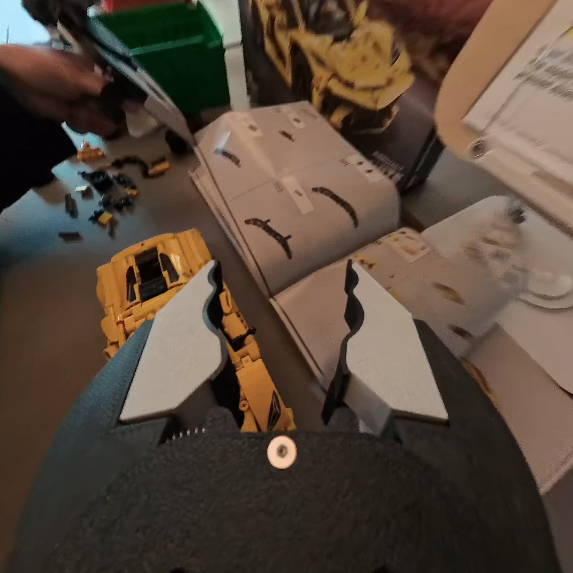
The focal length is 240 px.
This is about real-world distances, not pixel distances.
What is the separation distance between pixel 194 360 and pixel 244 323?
0.174 m

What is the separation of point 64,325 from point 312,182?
331 mm

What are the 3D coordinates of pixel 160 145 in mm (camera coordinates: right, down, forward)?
(-224, -251, 429)

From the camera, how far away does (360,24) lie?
26.3 centimetres

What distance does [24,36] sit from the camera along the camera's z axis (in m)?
0.688

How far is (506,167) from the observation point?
0.567 feet

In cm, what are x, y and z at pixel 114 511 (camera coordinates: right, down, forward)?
(-3.0, 3.9, 4.2)

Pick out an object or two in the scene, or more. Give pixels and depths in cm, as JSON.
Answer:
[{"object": "yellow model car", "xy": [161, 279], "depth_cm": 22.8}, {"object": "green bin", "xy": [173, 53], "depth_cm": 39.0}]

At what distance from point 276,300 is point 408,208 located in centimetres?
23.4

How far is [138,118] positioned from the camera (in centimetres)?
29.7

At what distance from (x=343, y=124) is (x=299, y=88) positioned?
100mm

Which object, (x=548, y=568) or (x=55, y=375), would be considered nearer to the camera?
(x=548, y=568)

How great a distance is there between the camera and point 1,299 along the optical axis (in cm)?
29.5

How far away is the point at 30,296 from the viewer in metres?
0.296

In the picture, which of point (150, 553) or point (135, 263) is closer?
point (150, 553)

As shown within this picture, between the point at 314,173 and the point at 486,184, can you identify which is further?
the point at 486,184

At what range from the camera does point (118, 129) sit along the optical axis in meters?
0.457

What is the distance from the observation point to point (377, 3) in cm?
24.2
